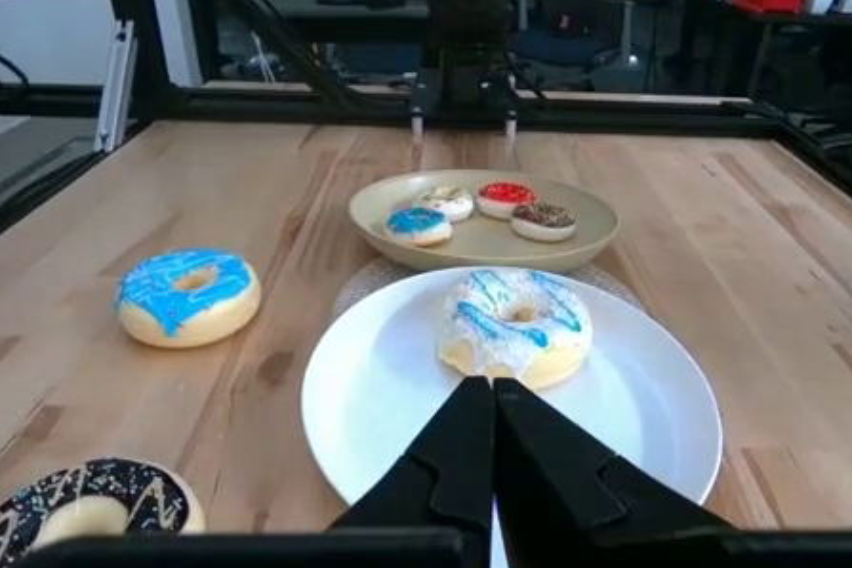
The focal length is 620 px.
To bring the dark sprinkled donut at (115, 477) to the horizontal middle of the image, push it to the right.
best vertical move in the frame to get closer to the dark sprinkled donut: down
